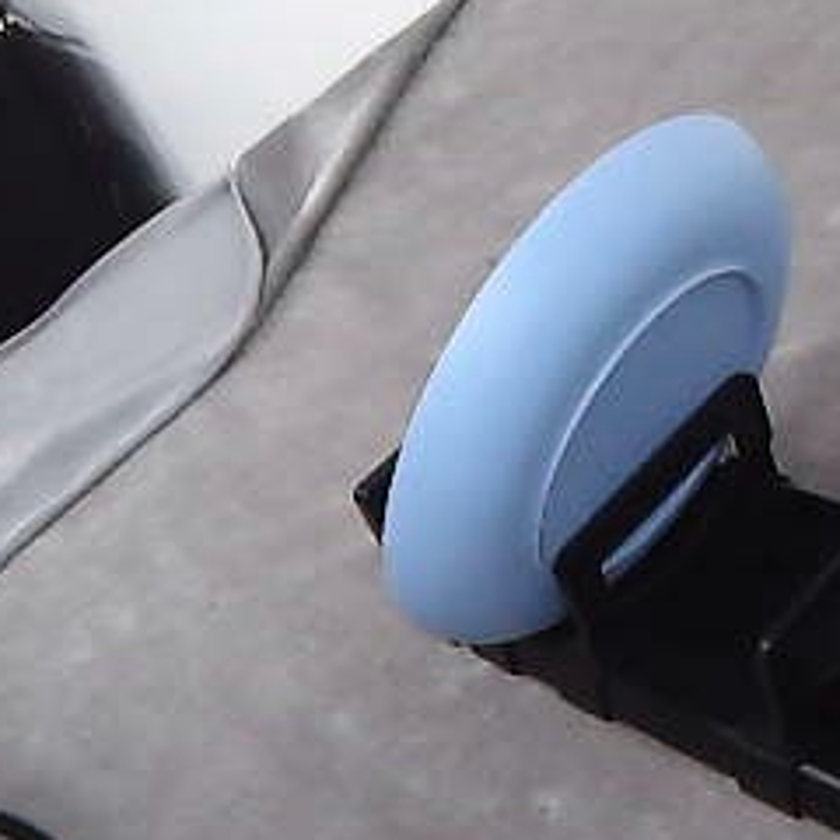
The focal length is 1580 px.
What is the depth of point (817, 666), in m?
0.49
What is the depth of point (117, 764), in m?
0.64
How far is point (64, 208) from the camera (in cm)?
187.1
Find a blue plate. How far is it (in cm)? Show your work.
Position in the image: (645, 288)
Opposite edges: (399, 602), (760, 151)
Size in pixels = √((760 - 399)² + (602 - 151)²) = 578 px
Actual size ≈ 18.5 cm
Distance from the camera = focal length · actual size / size in pixels = 1580 · 18.5 / 578 = 50.6 cm
